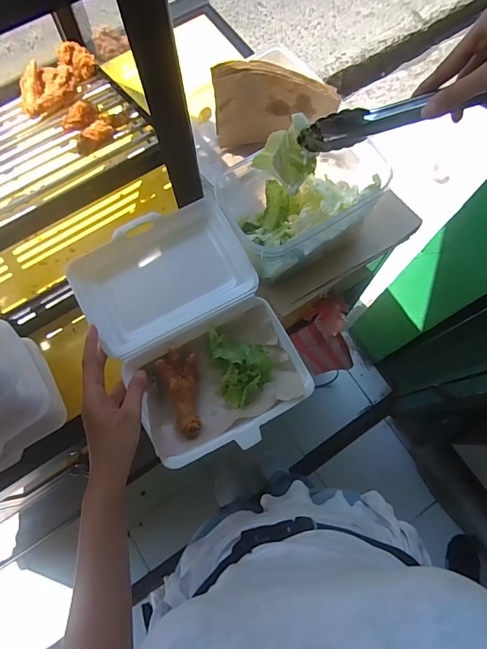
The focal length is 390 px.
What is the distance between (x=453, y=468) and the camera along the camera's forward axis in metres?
1.14

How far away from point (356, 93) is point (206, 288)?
1819 millimetres

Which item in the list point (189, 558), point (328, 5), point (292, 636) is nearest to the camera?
point (292, 636)

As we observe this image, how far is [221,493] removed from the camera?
1.26 metres

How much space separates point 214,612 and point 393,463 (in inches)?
48.20

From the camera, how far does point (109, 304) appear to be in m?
0.46

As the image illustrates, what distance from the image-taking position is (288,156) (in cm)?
44.4

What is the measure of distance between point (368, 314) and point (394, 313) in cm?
14.2

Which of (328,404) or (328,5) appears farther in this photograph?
(328,5)

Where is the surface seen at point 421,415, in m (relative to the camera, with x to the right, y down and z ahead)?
(0.536, 0.275, 1.184)

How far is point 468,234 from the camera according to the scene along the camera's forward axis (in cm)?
71.5

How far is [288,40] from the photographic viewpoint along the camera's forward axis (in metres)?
1.85

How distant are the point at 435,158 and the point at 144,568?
1855mm

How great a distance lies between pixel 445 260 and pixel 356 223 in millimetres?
368

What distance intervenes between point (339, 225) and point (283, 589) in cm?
41.8

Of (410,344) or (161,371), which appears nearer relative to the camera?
(161,371)

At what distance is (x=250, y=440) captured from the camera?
0.42m

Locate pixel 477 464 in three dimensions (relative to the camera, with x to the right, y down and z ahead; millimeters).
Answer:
(633, 379, 1063)

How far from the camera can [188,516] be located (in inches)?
49.04

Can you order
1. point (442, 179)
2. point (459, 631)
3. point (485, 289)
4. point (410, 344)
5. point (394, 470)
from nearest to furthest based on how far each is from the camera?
point (459, 631)
point (485, 289)
point (410, 344)
point (394, 470)
point (442, 179)

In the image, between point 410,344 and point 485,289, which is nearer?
point 485,289

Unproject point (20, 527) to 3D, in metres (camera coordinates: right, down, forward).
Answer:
(-0.706, 0.643, 1.246)

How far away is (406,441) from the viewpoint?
129.9cm
